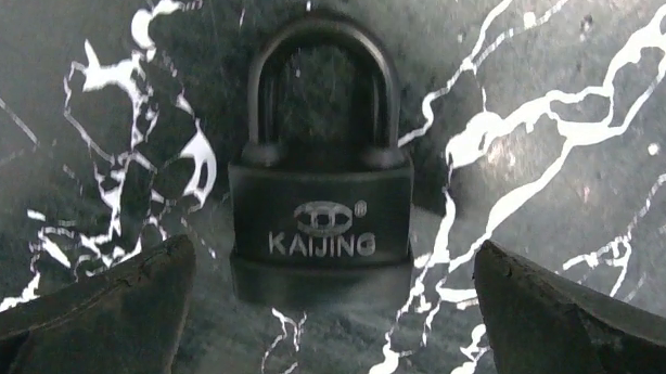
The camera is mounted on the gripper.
Working up from the photo's lower edge, would the shackle be met later than the black padlock?
Yes

Scanning this photo from top to bottom, which of the shackle or the black padlock do you reach last?
The black padlock

